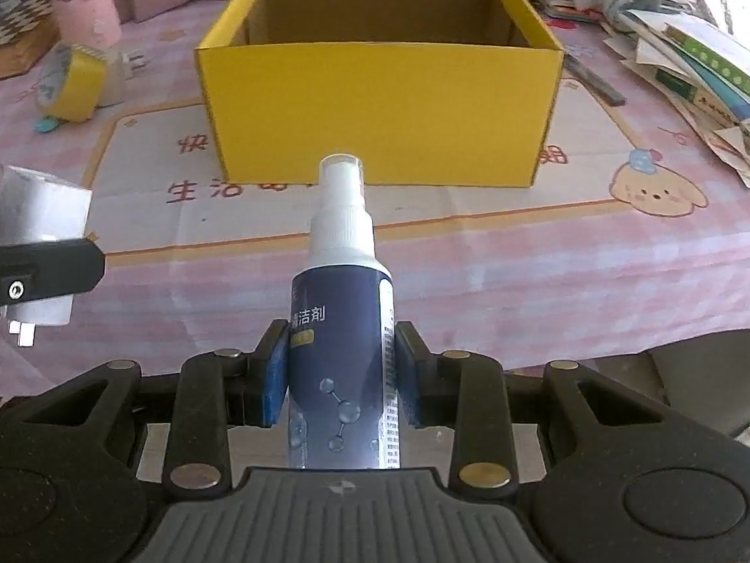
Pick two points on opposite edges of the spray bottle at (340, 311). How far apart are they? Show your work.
Physical span ≈ 2.9 cm
Edges: (290, 313), (393, 310)
Span in pixels = √((393 − 290)² + (313 − 310)²) = 103 px
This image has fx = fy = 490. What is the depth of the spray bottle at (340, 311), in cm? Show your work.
Depth = focal length × physical span ÷ span in pixels = 490 × 2.9 ÷ 103 = 13.8 cm
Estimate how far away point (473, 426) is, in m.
0.070
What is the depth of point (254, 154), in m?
0.364
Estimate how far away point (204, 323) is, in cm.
34.2
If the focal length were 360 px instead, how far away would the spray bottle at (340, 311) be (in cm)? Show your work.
Depth = focal length × physical span ÷ span in pixels = 360 × 2.9 ÷ 103 = 10.1 cm
